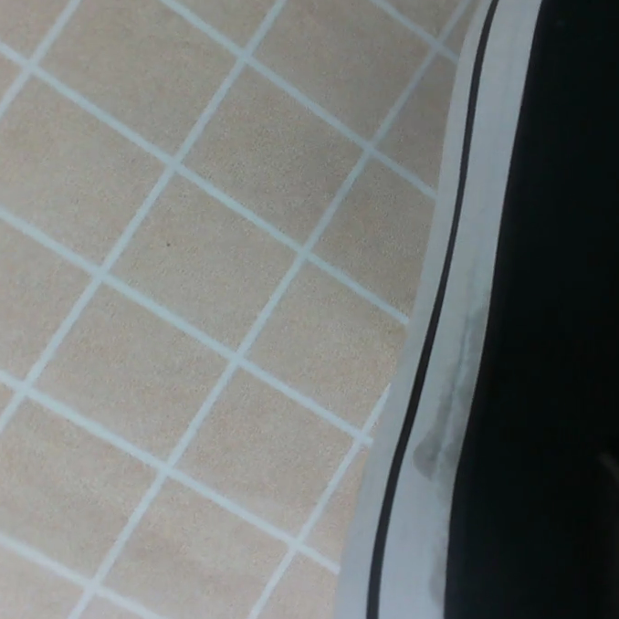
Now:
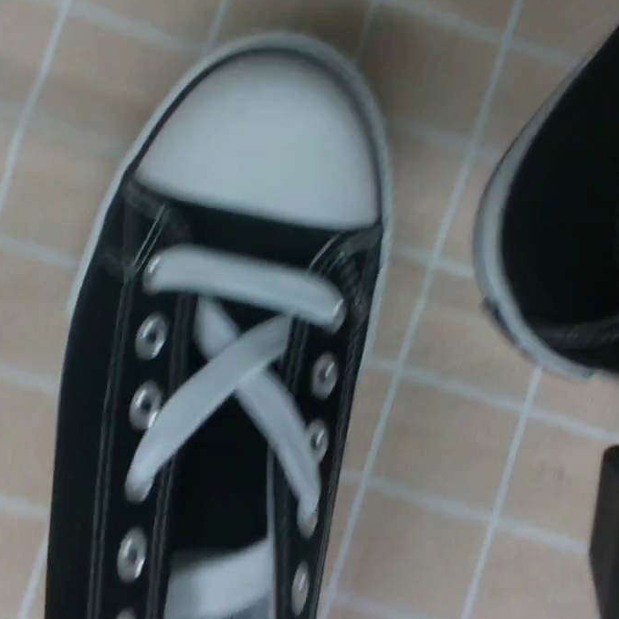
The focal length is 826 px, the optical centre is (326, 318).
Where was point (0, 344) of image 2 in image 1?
[296, 64]
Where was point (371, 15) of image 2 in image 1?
out of view
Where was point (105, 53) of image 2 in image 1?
out of view
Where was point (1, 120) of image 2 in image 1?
out of view
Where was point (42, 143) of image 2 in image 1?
out of view
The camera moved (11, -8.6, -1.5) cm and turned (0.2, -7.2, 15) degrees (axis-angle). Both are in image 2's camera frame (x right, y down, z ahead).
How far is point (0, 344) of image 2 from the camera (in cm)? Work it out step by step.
Same point in image 1: (296, 64)
Lens distortion: small
Without the rotation = (296, 64) rotated by (-0.2, 7.2, -15) degrees = (334, 70)
Shift in x = 334 − 0 = 334 px
Pixels from centre = 334 − 326 = 8 px
Depth = (focal length × move right − pixels from centre × move ahead) / shift = (826 × 11 − 8 × (-1.5)) / 334 = (9086 − (-12)) / 334 = 9098 / 334 = 27.2 cm
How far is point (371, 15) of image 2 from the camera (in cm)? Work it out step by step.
Same point in image 1: out of view, so can't triangulate
Depth by eye ≈ 28.8 cm
